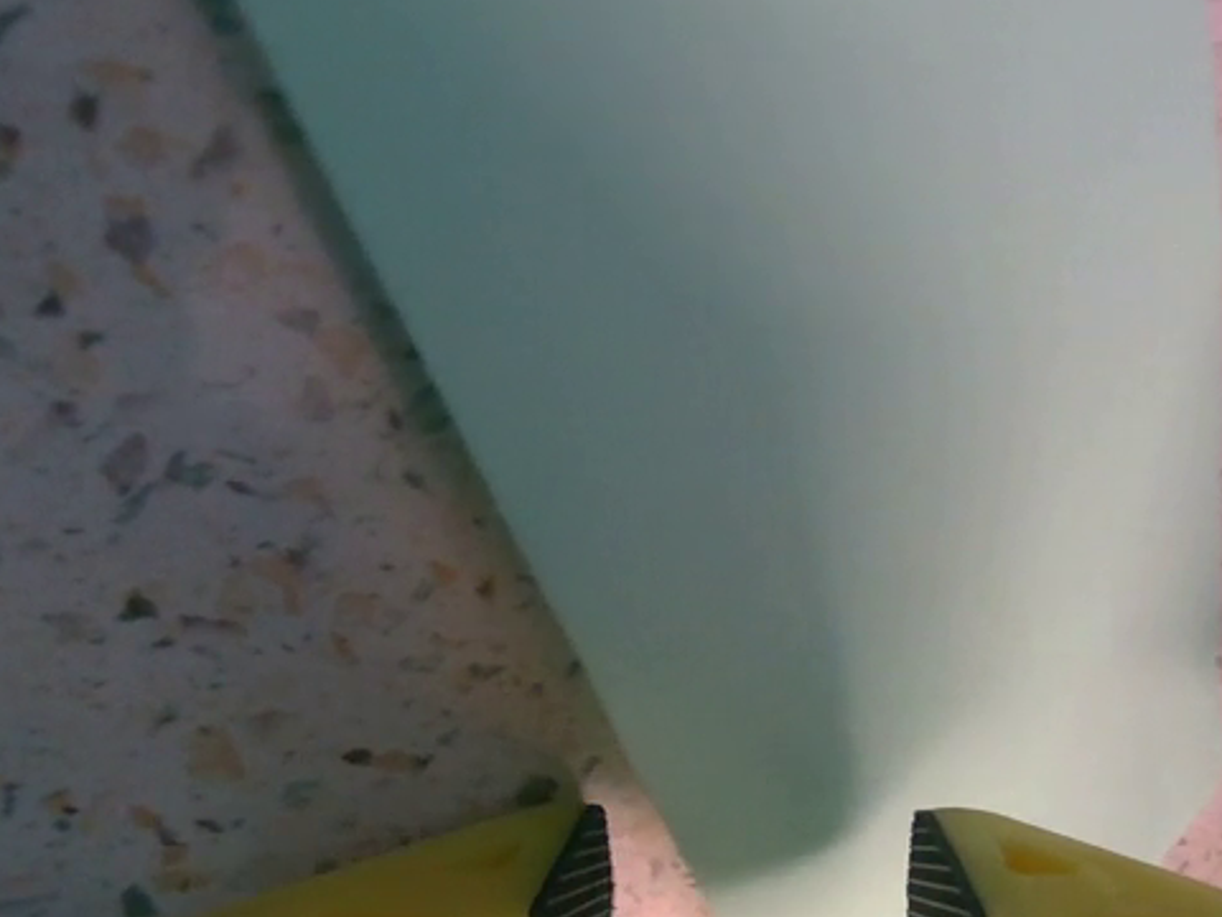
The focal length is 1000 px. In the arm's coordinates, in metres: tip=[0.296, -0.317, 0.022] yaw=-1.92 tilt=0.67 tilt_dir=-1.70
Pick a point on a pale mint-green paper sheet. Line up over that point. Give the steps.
Pale mint-green paper sheet: pixel (782, 207)
Spot straight below the gripper: (699, 798)
Gap right in the picture ≈ 0.010 m
Gap up in the picture ≈ 0.058 m
Picture right, in the arm's axes = (cos(yaw), sin(yaw)) = (cos(-1.92), sin(-1.92)) = (-0.342, -0.940)
Picture up, in the arm's axes = (-sin(yaw), cos(yaw)) = (0.940, -0.342)
Move = gap right * picture right + gap up * picture up = 0.010 * (-0.342, -0.940) + 0.058 * (0.940, -0.342) = (0.051, -0.029) m
New position = tip + move = (0.296, -0.317) + (0.051, -0.029) = (0.347, -0.346) m
Distance to move = sqrt(0.051^2 + (-0.029)^2) = 0.059 m
Lined up before the move (within 0.02 m)? 0.059 >= 0.02, so no
